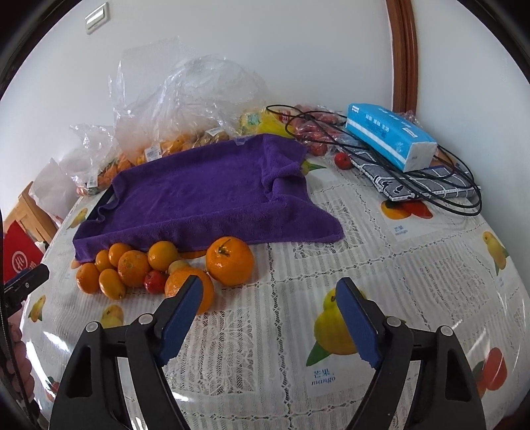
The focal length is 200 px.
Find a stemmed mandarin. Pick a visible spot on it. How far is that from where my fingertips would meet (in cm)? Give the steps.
Where the fingertips would meet: at (270, 281), depth ≈ 12.9 cm
Stemmed mandarin: at (229, 260), depth ≈ 16.1 cm
Ahead = object depth − fingertip depth = 16.1 − 12.9 = 3.2 cm
Right of the fingertips ≈ -3.3 cm
Down from the fingertips ≈ -0.8 cm
Total distance = √(ahead² + right² + down²) = √(3.2² + (-3.3)² + (-0.8)²) = 4.7 cm
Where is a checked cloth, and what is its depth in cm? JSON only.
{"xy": [424, 180], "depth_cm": 23.4}
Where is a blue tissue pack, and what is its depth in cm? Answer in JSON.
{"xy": [391, 136], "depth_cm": 24.2}
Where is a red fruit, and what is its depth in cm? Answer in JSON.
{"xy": [342, 160], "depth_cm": 28.5}
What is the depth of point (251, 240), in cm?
20.8
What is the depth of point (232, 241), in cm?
17.1
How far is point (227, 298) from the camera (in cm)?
17.1
